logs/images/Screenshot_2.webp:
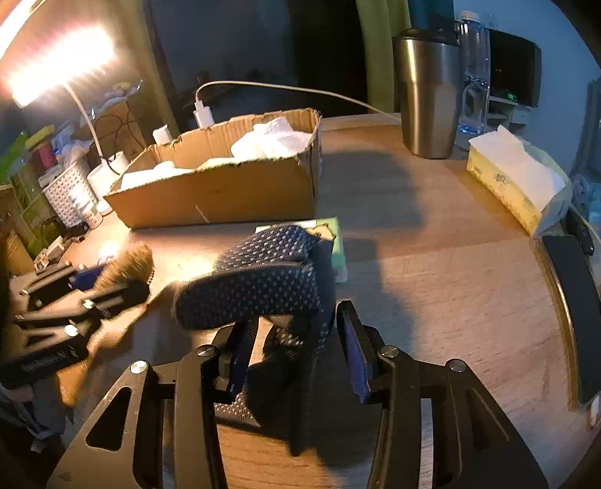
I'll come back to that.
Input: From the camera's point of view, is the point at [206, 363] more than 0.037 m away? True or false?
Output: true
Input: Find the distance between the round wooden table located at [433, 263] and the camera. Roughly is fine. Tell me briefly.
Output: I'd estimate 0.16 m.
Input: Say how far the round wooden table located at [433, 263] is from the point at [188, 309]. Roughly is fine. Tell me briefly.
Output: Approximately 0.16 m.
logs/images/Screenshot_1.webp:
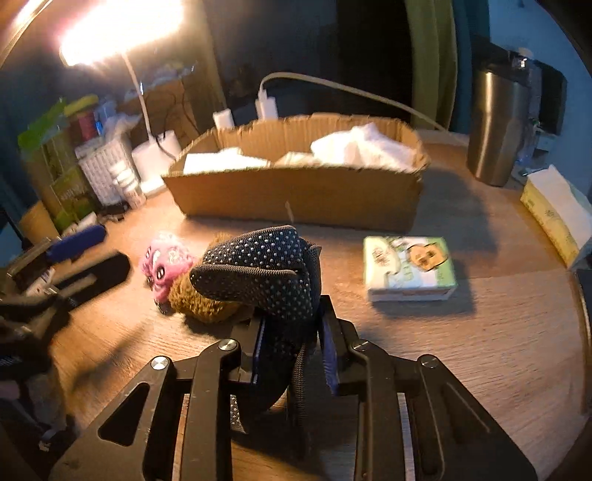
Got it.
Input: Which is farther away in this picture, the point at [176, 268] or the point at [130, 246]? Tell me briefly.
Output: Farther: the point at [130, 246]
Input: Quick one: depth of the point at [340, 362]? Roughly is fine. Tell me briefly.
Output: That's 0.07 m.
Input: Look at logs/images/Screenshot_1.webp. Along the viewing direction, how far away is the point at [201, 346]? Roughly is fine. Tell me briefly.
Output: Somewhere near 0.15 m.
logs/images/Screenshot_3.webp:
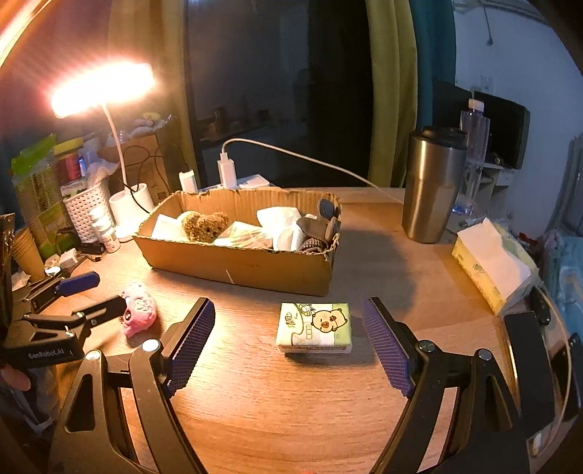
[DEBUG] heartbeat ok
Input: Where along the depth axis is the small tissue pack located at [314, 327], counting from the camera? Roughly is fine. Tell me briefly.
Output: About 0.18 m from the camera.
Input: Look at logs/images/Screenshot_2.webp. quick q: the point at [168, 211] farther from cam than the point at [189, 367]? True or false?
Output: true
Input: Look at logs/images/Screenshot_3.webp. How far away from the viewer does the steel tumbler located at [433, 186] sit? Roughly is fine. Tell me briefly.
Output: 0.24 m, roughly.
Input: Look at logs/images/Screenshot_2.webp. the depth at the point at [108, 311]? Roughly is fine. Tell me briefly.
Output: Roughly 0.11 m from the viewpoint.
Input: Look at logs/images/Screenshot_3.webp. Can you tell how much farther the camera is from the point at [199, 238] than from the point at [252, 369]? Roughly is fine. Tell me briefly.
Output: Close to 0.10 m.
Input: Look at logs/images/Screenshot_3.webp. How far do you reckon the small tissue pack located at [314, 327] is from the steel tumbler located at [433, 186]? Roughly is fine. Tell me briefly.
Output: That's roughly 0.23 m.
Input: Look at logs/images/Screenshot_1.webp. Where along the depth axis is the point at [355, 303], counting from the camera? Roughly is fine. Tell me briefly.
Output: 0.15 m or so.
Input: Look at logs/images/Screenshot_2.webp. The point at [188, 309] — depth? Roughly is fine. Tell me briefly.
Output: Estimated at 0.07 m.
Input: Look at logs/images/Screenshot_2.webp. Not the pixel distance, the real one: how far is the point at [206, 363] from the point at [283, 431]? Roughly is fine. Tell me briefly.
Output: Roughly 0.07 m.
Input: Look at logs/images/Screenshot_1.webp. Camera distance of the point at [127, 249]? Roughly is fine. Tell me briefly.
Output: Somewhere near 0.24 m.
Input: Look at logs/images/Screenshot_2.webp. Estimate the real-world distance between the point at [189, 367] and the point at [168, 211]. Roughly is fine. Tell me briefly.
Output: About 0.20 m.
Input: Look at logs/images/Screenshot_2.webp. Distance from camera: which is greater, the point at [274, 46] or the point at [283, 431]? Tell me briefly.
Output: The point at [274, 46] is further away.
